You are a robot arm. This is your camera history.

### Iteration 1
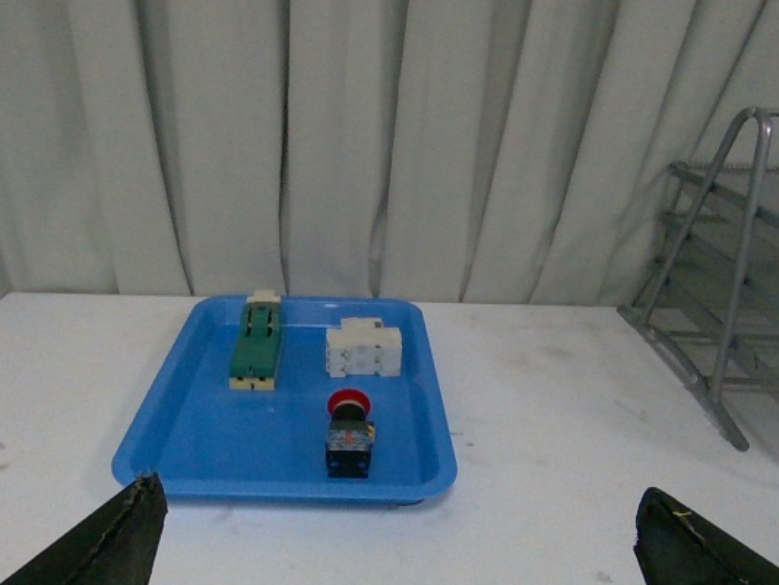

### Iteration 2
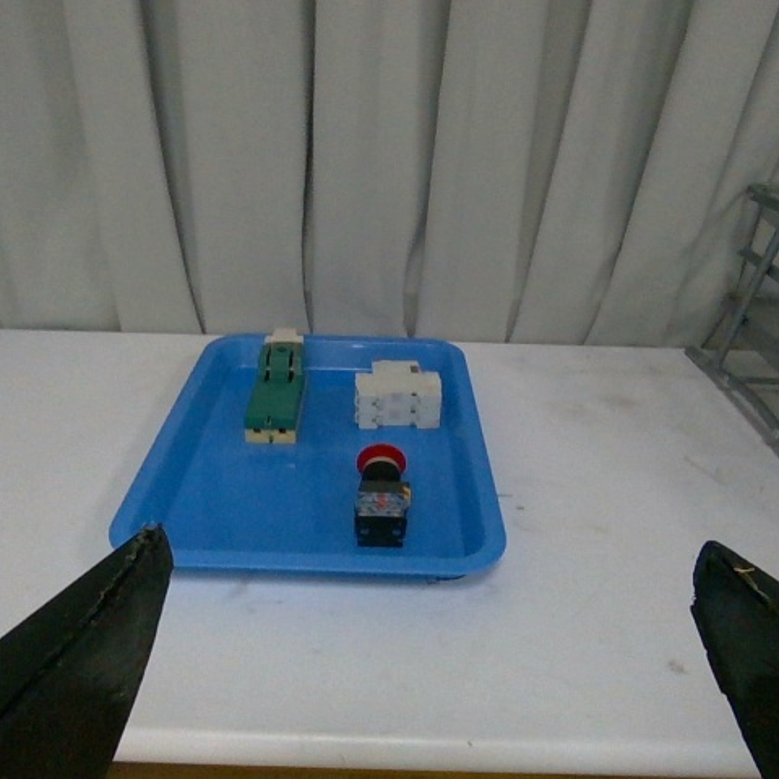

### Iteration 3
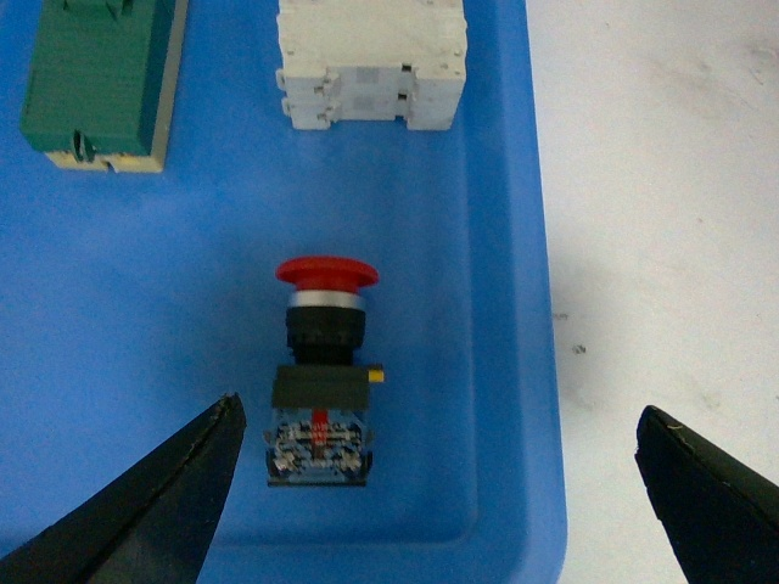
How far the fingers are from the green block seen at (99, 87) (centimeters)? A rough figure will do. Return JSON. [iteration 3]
{"result_cm": 17}
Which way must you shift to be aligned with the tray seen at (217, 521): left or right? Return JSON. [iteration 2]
{"result": "left"}
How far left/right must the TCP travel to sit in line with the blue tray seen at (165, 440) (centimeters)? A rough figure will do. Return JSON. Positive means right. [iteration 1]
{"right_cm": -16}
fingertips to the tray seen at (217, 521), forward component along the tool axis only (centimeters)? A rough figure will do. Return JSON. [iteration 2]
{"result_cm": 29}
